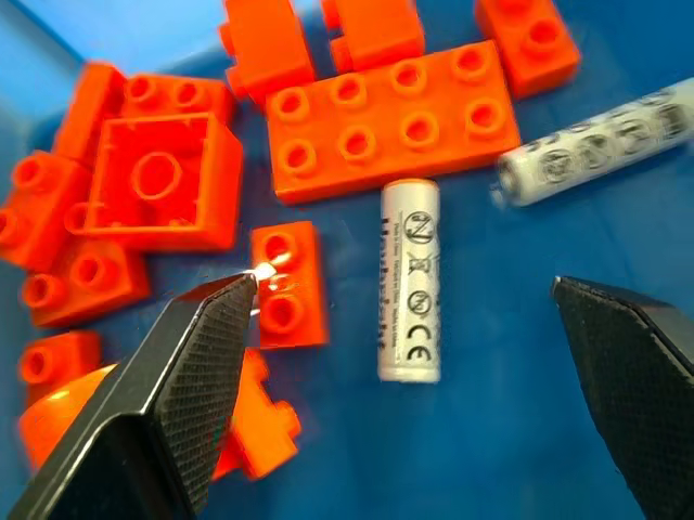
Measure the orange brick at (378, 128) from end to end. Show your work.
Physical size ≈ 6.5 cm
Opposite edges: (271, 154), (509, 97)
Size in the image = sqrt((509 - 271)^2 + (154 - 97)^2) = 245 px
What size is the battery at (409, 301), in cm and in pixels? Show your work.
Physical size ≈ 5.0 cm
Opposite edges: (409, 180), (409, 381)
Size in the image = 381 - 180 = 201 px
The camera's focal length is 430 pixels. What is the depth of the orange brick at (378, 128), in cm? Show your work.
Depth = focal length * physical size / size in the image = 430 * 6.5 / 245 = 11.4 cm
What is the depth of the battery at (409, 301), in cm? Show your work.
Depth = focal length * physical size / size in the image = 430 * 5.0 / 201 = 10.7 cm
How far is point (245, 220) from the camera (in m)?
0.124
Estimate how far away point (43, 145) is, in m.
0.142
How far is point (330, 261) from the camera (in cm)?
11.8
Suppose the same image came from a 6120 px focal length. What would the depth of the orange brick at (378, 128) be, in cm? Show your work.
Depth = focal length * physical size / size in the image = 6120 * 6.5 / 245 = 162.4 cm
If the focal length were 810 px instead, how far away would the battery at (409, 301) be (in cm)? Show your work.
Depth = focal length * physical size / size in the image = 810 * 5.0 / 201 = 20.1 cm
